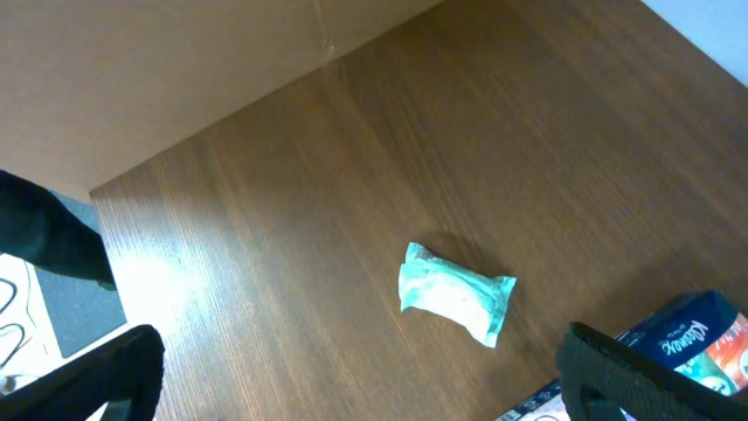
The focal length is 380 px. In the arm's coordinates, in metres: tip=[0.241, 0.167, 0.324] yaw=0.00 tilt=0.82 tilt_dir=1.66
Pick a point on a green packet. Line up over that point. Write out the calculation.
Green packet: pixel (442, 288)
Where the gripper would land: (403, 352)
Offset right in the image: about 0.042 m
Offset up in the image: about 0.062 m
Image right, in the arm's axes = (cos(yaw), sin(yaw)) = (cos(0.00), sin(0.00)) = (1.000, 0.000)
Image up, in the arm's axes = (-sin(yaw), cos(yaw)) = (0.000, 1.000)
Move = offset right * image right + offset up * image up = 0.042 * (1.000, 0.000) + 0.062 * (0.000, 1.000) = (0.042, 0.062) m
Goal = tip + move = (0.241, 0.167) + (0.042, 0.062) = (0.283, 0.229) m
Distance to move = sqrt(0.042^2 + 0.062^2) = 0.075 m
Lined up before moving (within 0.02 m)? 0.075 >= 0.02, so no
